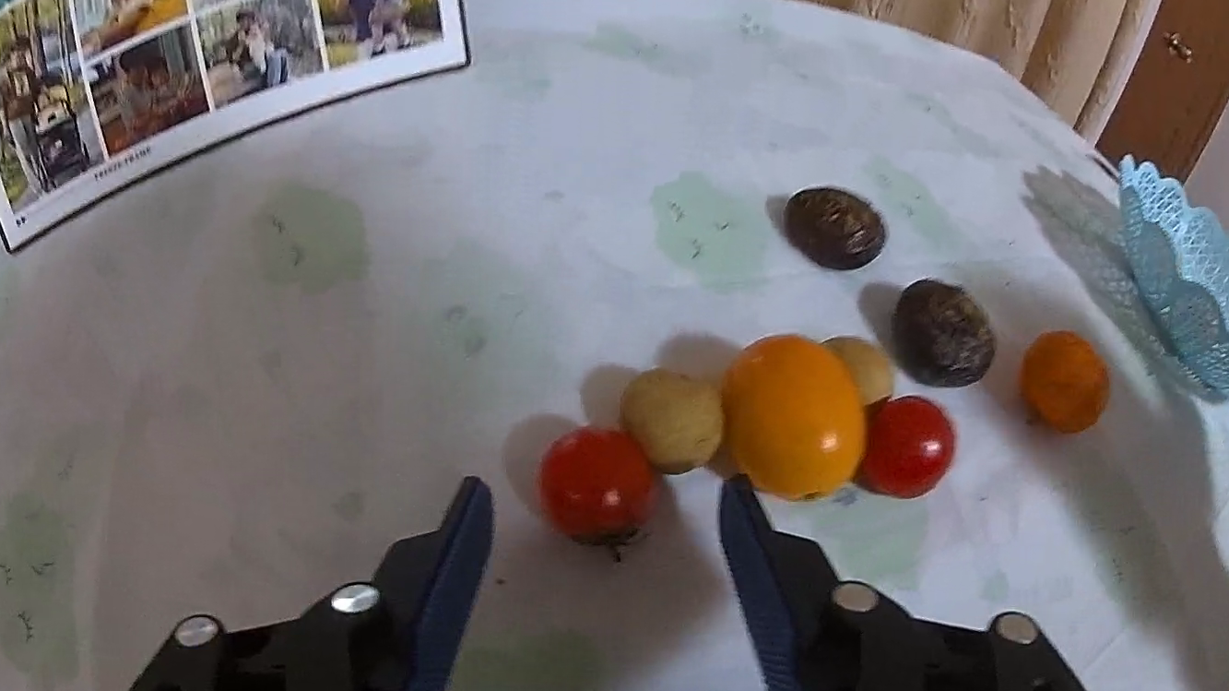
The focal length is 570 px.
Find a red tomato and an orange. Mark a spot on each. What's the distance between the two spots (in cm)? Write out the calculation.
Red tomato: at (911, 435), depth ≈ 13.7 cm
Orange: at (793, 406), depth ≈ 12.9 cm
Difference across the image ≈ 4.0 cm
Depth difference = 13.7 - 12.9 = 0.8 cm
Straight-line distance = sqrt(difference across the image^2 + depth difference^2) = sqrt(4.0^2 + 0.8^2) = 4.1 cm
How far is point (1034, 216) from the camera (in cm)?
27.1
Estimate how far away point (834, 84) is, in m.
0.334
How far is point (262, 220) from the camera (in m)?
0.197
